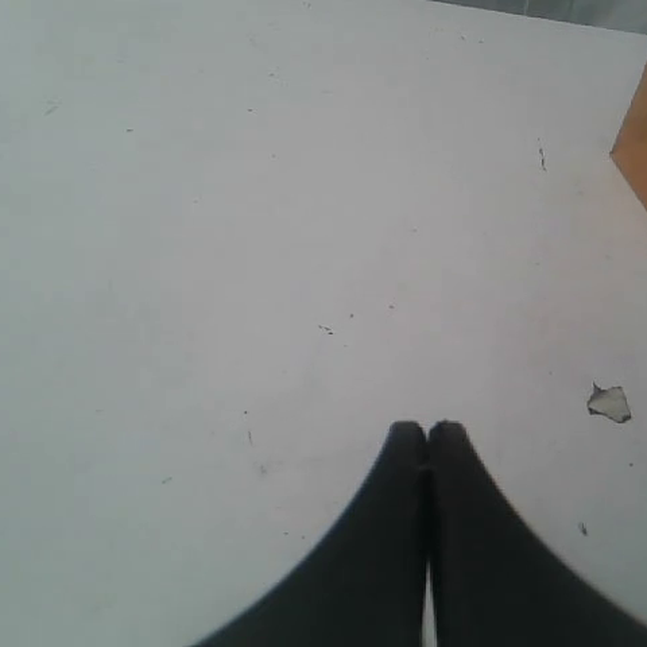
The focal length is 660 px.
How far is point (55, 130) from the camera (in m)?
0.408
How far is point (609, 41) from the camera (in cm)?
66.6
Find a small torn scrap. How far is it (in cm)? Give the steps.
Position in the image: (605, 403)
Opposite edges: (588, 400), (626, 406)
Size in the image = √((626 - 588)² + (406 - 400)²) = 38 px
True size ≈ 1.8 cm
Distance = focal length × true size / size in the image = 660 × 1.8 / 38 = 31.3 cm
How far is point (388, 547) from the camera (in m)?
0.077
